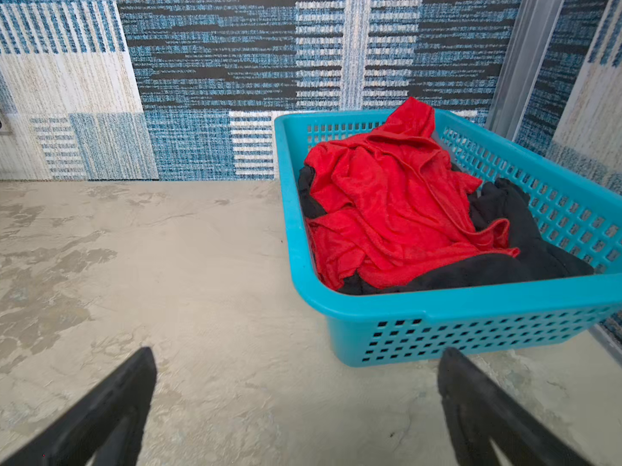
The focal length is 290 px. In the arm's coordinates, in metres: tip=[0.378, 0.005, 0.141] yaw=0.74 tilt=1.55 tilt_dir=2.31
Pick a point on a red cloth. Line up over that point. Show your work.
Red cloth: at (395, 229)
Where the gripper would land: below the image
Gap right in the image: about 0.087 m
Gap up in the image: about 0.152 m
Image right, in the arm's axes = (cos(yaw), sin(yaw)) = (cos(0.74), sin(0.74)) = (0.738, 0.674)
Image up, in the arm's axes = (-sin(yaw), cos(yaw)) = (-0.674, 0.738)
Move = gap right * image right + gap up * image up = 0.087 * (0.738, 0.674) + 0.152 * (-0.674, 0.738) = (-0.038, 0.171) m
Goal = tip + move = (0.378, 0.005) + (-0.038, 0.171) = (0.340, 0.176) m
Distance to move = sqrt((-0.038)^2 + 0.171^2) = 0.175 m
Lined up already (within 0.02 m)? 0.175 >= 0.02, so no
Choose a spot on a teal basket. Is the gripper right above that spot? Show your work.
Teal basket: at (589, 217)
Where the gripper would land: below the image
Gap right in the image: about 0.239 m
Gap up in the image: about 0.139 m
Image right, in the arm's axes = (cos(yaw), sin(yaw)) = (cos(0.74), sin(0.74)) = (0.738, 0.674)
Image up, in the arm's axes = (-sin(yaw), cos(yaw)) = (-0.674, 0.738)
Move = gap right * image right + gap up * image up = 0.239 * (0.738, 0.674) + 0.139 * (-0.674, 0.738) = (0.083, 0.264) m
Goal = tip + move = (0.378, 0.005) + (0.083, 0.264) = (0.461, 0.269) m
Distance to move = sqrt(0.083^2 + 0.264^2) = 0.277 m
Lined up (within 0.02 m)? 0.277 >= 0.02, so no
